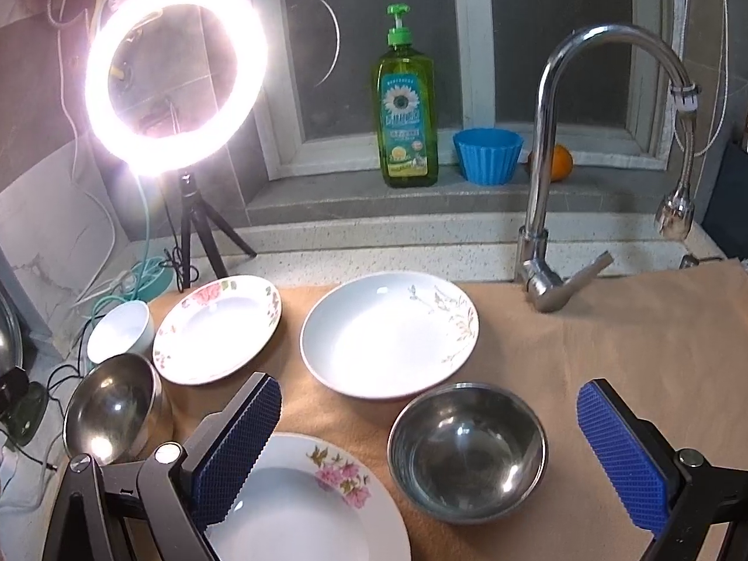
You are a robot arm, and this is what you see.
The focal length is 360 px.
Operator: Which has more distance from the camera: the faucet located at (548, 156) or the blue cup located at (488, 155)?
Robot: blue cup
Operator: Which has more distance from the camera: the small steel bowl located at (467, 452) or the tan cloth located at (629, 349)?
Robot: tan cloth
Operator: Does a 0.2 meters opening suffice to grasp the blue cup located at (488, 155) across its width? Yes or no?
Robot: yes
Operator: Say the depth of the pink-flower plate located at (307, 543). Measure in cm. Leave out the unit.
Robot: 20.9
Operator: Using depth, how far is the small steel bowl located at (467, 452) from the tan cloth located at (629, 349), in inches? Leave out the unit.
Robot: 8.2
